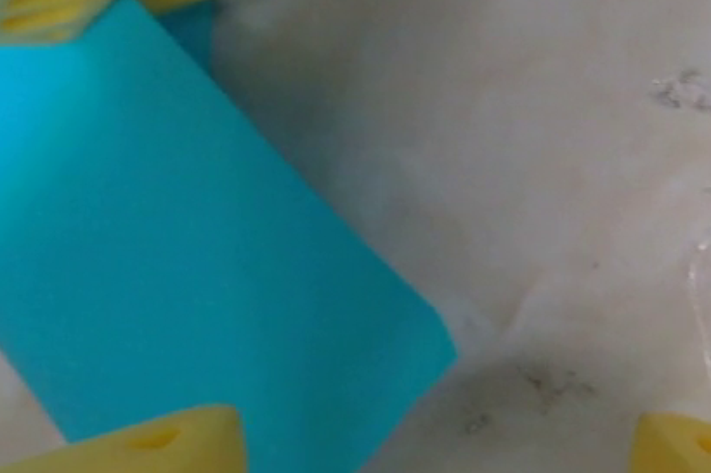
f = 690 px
Relative to my fingers, the plain teal paper at (153, 267) is on my left.
The along-axis distance from the fingertips to the plain teal paper at (153, 267) works out to 32 millimetres.
The up/down move of the end effector in its own frame that lines it up with the plain teal paper at (153, 267) is 8 millimetres up.
